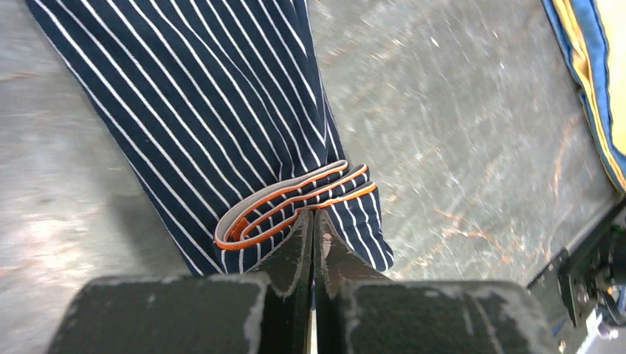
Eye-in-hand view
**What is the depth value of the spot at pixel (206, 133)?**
It's 134 mm away.

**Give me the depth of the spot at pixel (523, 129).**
I'd estimate 270 mm.

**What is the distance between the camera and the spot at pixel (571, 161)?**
Its depth is about 319 mm.

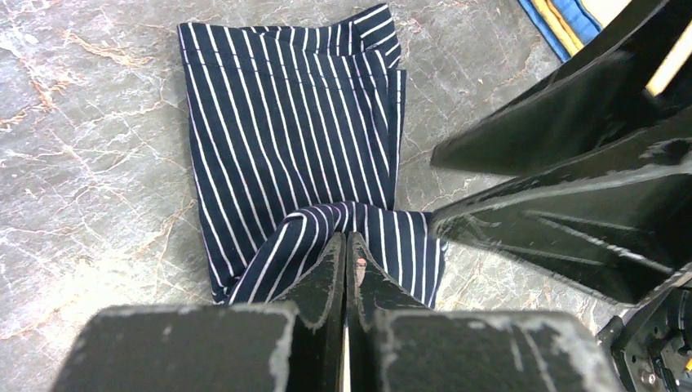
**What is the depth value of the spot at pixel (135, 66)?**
It's 148 mm away.

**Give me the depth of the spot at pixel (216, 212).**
I'd estimate 154 mm.

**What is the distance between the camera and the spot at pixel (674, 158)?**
Its depth is about 94 mm.

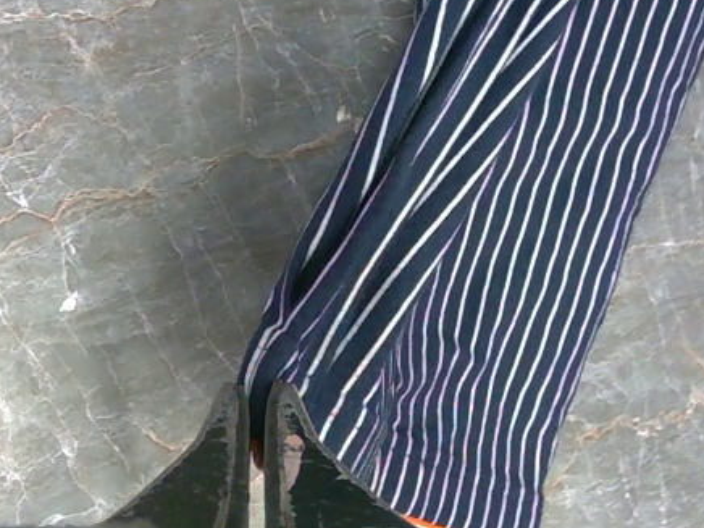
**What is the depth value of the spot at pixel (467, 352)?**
It's 228 mm away.

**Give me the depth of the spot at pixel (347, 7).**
I'd estimate 238 mm.

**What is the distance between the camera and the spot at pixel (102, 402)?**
Its depth is about 201 mm.

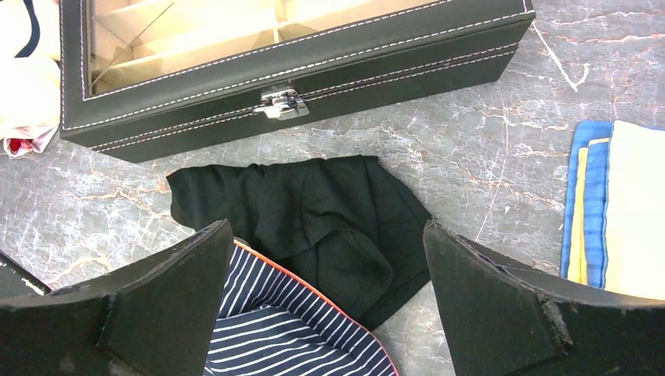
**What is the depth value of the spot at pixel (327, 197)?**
It's 253 mm away.

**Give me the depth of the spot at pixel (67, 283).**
I'd estimate 314 mm.

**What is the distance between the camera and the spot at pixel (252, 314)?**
Its depth is about 214 mm.

